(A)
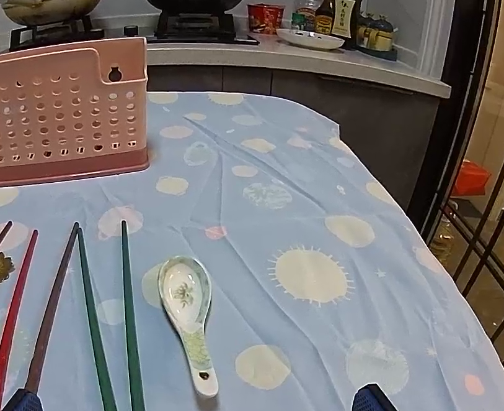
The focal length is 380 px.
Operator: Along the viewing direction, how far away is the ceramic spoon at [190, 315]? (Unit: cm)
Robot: 24.9 cm
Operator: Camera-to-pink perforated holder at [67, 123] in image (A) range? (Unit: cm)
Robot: 36.8 cm
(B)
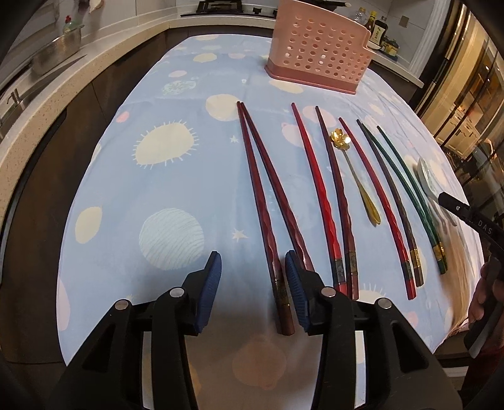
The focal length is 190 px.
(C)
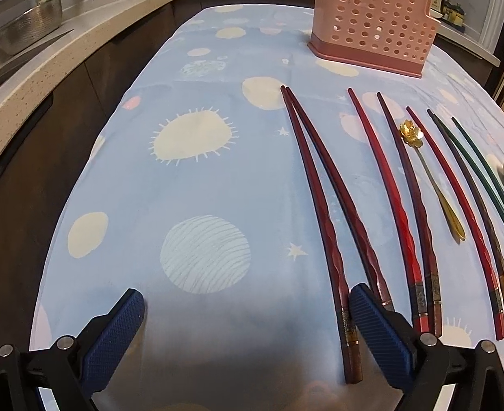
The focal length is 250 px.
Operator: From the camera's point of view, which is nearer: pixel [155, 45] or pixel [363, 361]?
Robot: pixel [363, 361]
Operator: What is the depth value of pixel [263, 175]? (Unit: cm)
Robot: 16.2 cm
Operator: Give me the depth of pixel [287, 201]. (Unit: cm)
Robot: 15.1 cm
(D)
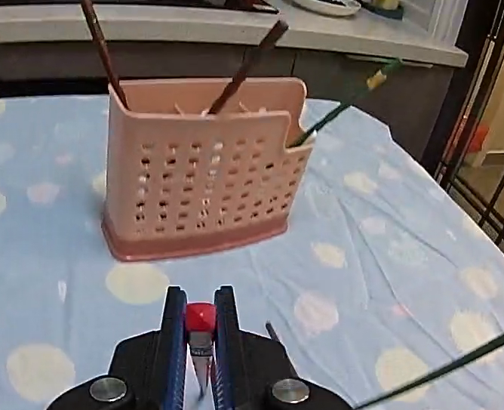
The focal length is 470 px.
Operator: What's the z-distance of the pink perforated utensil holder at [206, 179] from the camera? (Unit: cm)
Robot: 38.4 cm
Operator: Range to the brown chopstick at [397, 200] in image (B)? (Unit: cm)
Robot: 17.5 cm
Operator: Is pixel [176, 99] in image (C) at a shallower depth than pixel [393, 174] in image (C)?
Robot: no
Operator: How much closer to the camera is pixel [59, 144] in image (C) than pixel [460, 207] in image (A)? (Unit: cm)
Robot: 83.5 cm
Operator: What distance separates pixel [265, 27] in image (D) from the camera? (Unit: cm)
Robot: 89.1 cm
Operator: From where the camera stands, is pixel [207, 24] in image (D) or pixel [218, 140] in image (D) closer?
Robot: pixel [218, 140] in image (D)
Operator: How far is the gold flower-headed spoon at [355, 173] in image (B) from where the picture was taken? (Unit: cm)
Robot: 18.6 cm
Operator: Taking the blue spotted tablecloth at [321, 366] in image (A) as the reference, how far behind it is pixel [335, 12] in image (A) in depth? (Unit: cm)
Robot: 92.8 cm
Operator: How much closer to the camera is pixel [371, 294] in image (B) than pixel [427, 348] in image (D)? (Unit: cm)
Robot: 27.1 cm
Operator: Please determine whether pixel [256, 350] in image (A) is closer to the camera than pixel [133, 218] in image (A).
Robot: yes
